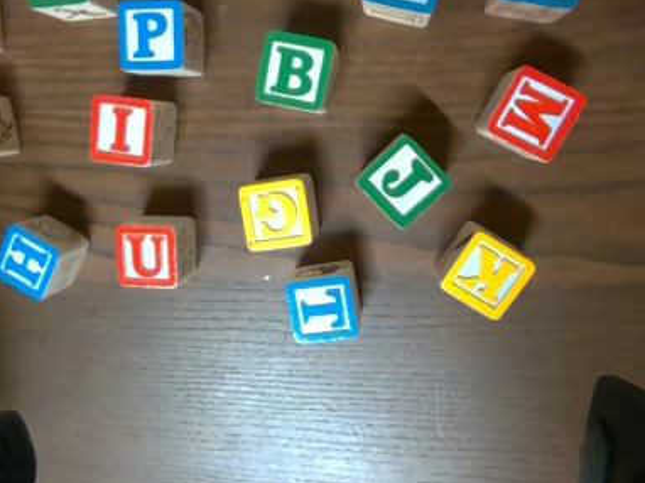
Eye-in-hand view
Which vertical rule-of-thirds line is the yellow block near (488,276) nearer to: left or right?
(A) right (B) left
(A)
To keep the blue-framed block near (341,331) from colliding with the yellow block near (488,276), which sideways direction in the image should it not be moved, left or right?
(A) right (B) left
(A)
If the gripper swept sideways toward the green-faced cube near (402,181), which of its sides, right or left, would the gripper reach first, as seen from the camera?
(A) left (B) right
(A)
